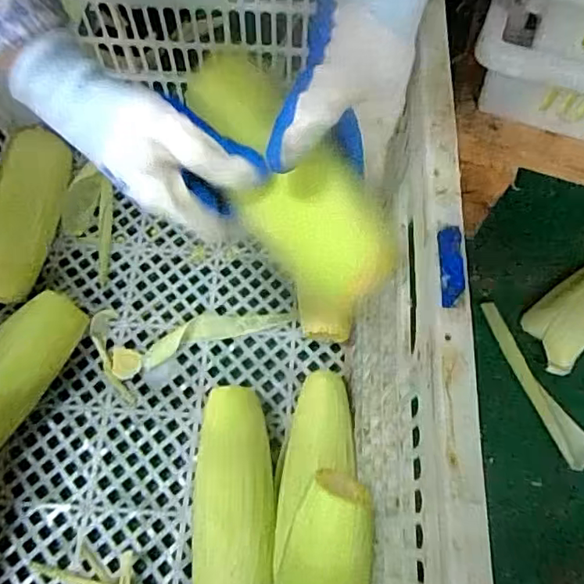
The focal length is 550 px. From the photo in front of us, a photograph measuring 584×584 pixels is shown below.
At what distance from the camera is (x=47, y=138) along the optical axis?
1.968 feet

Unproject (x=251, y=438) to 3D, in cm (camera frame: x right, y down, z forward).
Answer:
(-3.6, 12.7, 47.8)

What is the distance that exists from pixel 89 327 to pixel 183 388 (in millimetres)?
117

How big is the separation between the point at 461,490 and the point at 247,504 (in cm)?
26.6

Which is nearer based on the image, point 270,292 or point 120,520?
point 120,520

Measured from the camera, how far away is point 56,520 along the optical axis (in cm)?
49.4

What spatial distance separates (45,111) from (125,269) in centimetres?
29.3

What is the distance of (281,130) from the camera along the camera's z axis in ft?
0.88

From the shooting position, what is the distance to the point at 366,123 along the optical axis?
0.31m

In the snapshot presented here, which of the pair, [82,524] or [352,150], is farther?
[82,524]

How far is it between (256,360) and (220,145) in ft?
0.96

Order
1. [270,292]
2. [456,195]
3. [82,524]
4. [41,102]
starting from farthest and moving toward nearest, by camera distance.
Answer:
[270,292] → [82,524] → [41,102] → [456,195]

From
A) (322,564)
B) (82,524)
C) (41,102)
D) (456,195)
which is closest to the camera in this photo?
(456,195)

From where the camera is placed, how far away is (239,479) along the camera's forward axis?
44.9 cm

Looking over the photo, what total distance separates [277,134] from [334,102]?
0.03m

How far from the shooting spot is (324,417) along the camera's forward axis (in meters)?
0.48

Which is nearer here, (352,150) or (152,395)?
(352,150)

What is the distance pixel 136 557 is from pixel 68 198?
14.95 inches

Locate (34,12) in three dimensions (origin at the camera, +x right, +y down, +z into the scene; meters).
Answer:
(-0.143, -0.155, 0.298)

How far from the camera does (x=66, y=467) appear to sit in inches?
20.16

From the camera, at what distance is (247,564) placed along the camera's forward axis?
1.381 feet

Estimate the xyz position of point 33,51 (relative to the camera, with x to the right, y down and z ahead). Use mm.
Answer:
(-144, -134, 301)

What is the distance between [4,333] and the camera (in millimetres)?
494
